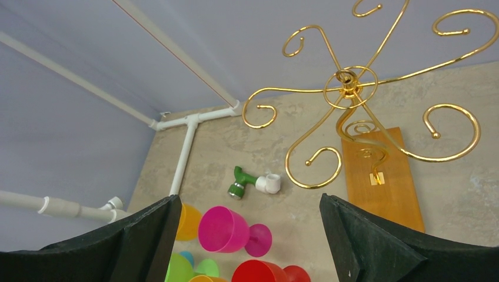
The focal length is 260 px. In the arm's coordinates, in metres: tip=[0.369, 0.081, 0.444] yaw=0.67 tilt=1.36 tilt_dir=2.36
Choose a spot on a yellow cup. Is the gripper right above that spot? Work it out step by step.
Yellow cup: at (191, 215)
Spot straight below the gripper: (367, 256)
Error right in the picture ≈ -0.316 m
Error up in the picture ≈ 0.088 m
Picture right, in the arm's axes = (cos(yaw), sin(yaw)) = (cos(0.67), sin(0.67)) = (0.784, 0.621)
Picture up, in the arm's axes = (-sin(yaw), cos(yaw)) = (-0.621, 0.784)
Move = error right * picture right + error up * picture up = -0.316 * (0.784, 0.621) + 0.088 * (-0.621, 0.784) = (-0.302, -0.127) m
Goal = tip + move = (0.369, 0.081) + (-0.302, -0.127) = (0.067, -0.046) m
Distance to move = sqrt((-0.302)^2 + (-0.127)^2) = 0.328 m
Lined up (within 0.02 m)? 0.328 >= 0.02, so no
